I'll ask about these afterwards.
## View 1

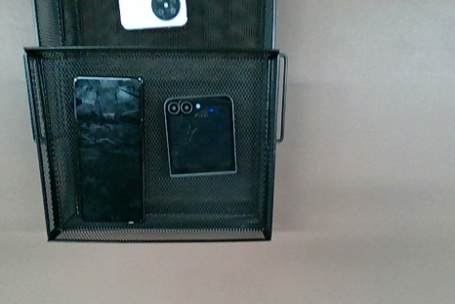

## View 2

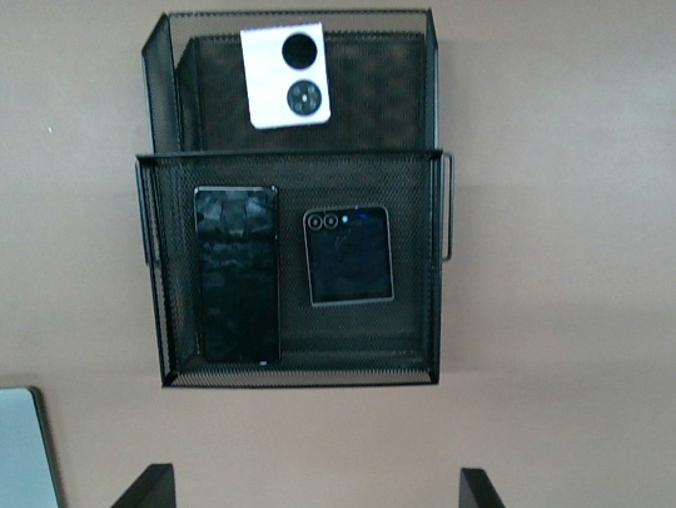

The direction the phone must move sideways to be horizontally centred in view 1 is right.
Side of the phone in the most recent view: left.
